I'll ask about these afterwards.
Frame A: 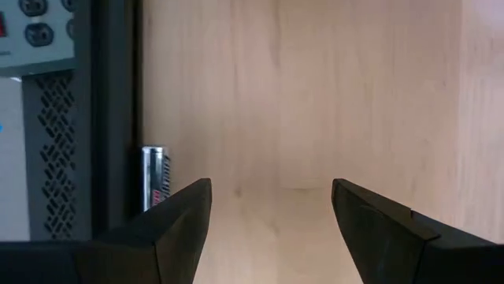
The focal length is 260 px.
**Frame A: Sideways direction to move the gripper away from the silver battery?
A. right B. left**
A

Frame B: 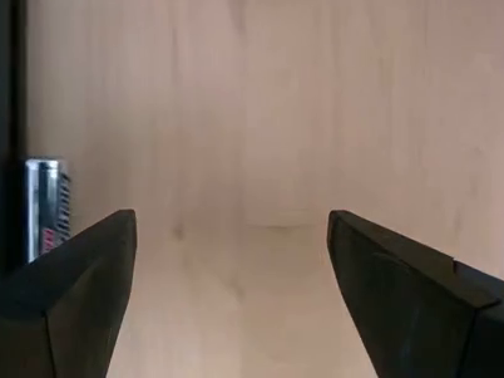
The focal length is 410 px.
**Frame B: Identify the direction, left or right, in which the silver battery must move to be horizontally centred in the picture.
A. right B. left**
A

